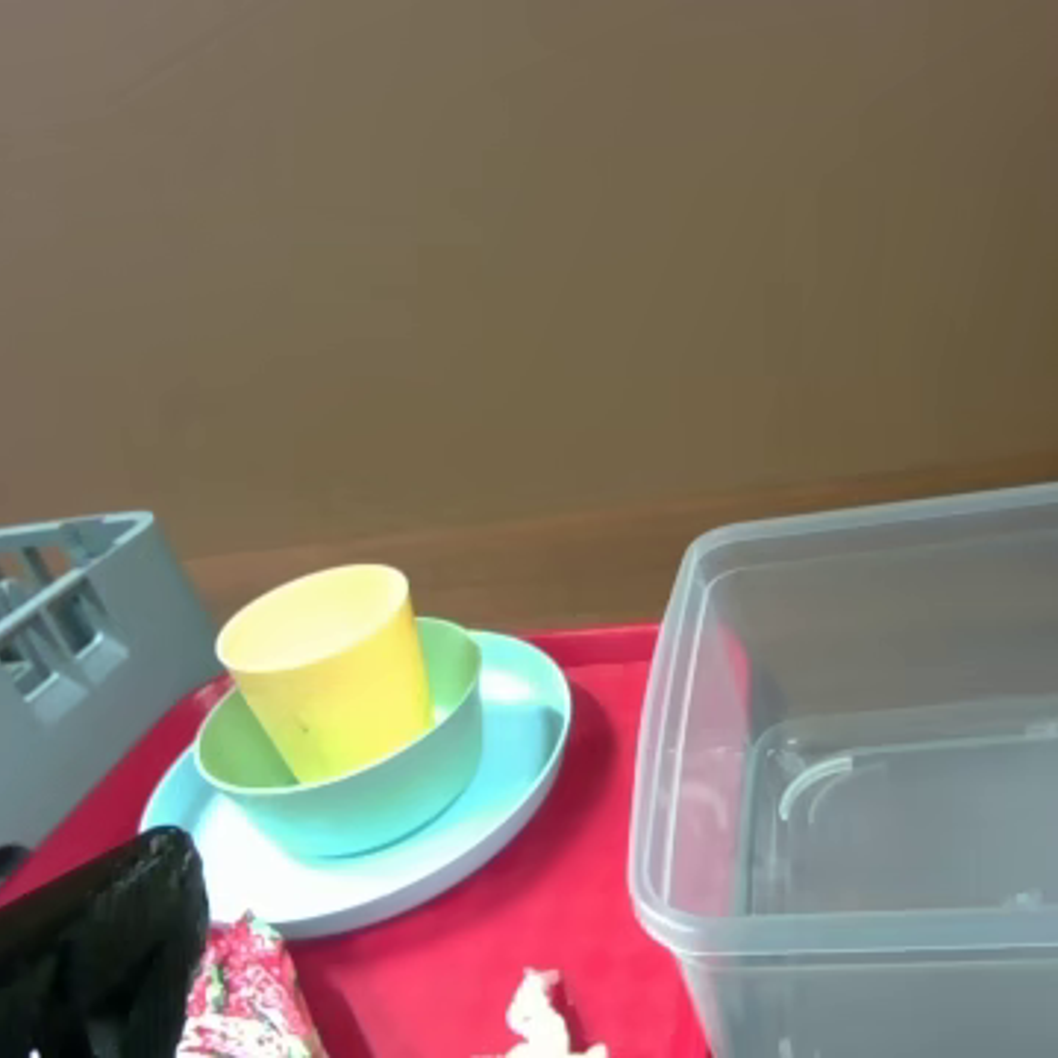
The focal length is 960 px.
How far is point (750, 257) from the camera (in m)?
0.564
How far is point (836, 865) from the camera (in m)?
0.328
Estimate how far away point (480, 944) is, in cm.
32.5
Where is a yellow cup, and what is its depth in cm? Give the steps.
Pixel: (321, 648)
Endpoints: (255, 709), (415, 629)
Size in the image = √((415 - 255)² + (709 - 629)²) = 179 px
Real size ≈ 6.4 cm
Depth = focal length × real size / size in the image = 960 × 6.4 / 179 = 34.3 cm
